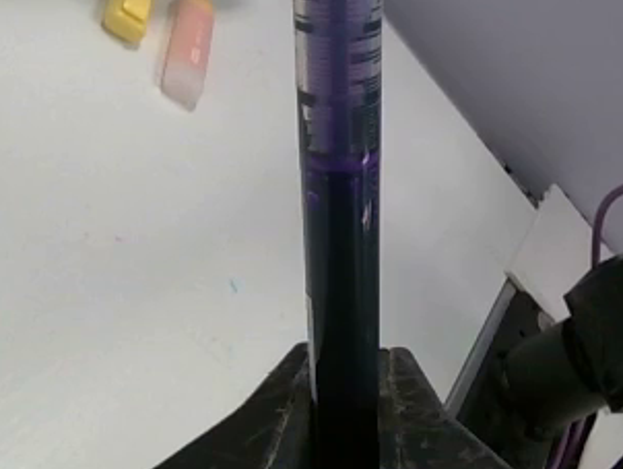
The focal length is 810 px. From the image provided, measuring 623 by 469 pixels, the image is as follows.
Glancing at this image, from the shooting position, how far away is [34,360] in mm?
329

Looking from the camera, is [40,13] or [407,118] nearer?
[40,13]

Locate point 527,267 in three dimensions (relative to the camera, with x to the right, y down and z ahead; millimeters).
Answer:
(176, 27, 647)

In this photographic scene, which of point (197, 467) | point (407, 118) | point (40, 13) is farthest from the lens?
point (407, 118)

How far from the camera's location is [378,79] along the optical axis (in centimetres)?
9.3

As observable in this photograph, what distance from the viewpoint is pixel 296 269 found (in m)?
0.462

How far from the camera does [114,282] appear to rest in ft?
1.229

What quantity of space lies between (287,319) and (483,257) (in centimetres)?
23.4

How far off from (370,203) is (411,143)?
54.4 cm

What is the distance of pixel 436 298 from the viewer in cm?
54.2

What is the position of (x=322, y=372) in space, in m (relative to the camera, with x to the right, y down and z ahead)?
(0.002, 0.019, 0.109)

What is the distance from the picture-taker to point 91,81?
43.4 centimetres

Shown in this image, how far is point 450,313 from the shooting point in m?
0.545

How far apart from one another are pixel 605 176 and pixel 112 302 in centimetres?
54.0

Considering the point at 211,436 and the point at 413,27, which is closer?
the point at 211,436

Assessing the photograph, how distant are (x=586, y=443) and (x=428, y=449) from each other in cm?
53.4

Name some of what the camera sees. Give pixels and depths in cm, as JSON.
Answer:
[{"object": "purple pen", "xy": [339, 176], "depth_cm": 9.6}]

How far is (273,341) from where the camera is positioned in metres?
0.421
